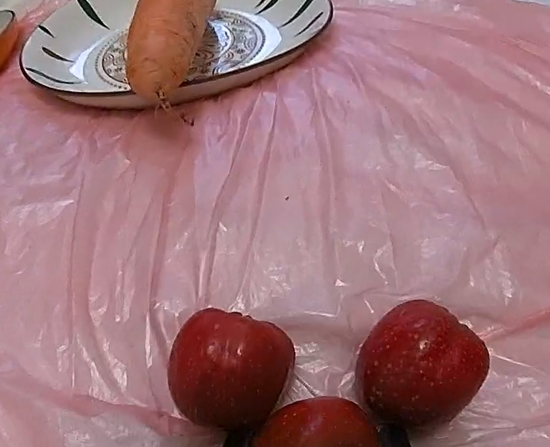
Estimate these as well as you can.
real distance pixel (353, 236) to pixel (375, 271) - 1.5 centimeters
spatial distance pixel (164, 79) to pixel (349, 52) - 10.2 centimeters
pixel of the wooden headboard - No wooden headboard in this image
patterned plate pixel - (267, 34)
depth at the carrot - 19.3 centimeters
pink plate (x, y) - Not in frame
